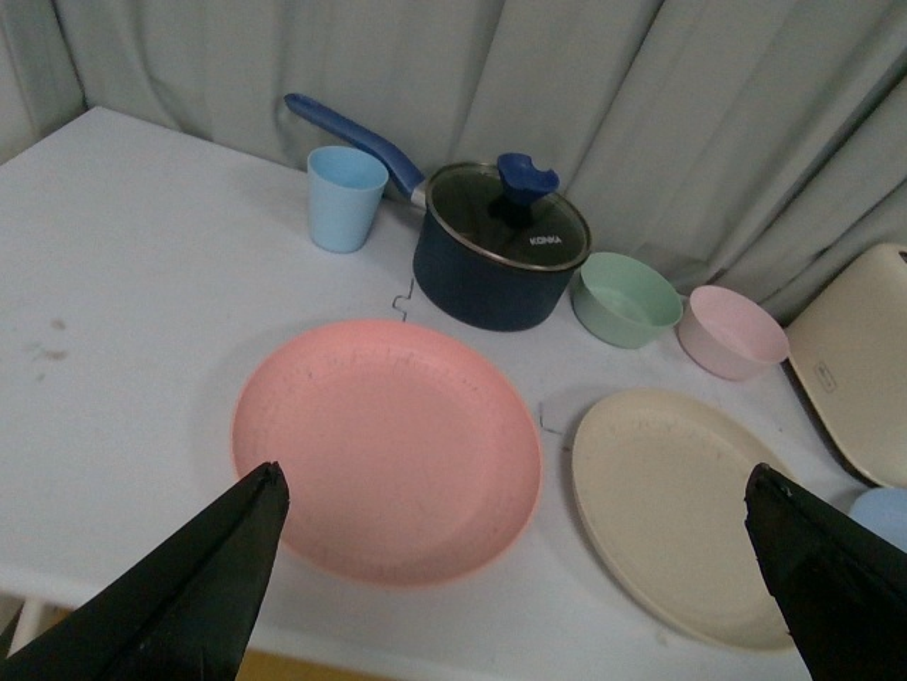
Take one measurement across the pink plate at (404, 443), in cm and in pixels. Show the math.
True size ~ 21.5 cm
Edge pixels: (311, 332), (469, 571)
Apparent size = sqrt((469 - 311)**2 + (571 - 332)**2) = 287 px
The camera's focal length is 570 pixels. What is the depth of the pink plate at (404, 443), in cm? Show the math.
Distance = focal length * true size / apparent size = 570 * 21.5 / 287 = 42.7 cm
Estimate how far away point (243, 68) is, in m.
0.551
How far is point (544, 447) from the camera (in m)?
0.476
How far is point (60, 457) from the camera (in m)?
0.357
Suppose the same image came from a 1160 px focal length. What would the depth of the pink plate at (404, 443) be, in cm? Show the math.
Distance = focal length * true size / apparent size = 1160 * 21.5 / 287 = 86.9 cm
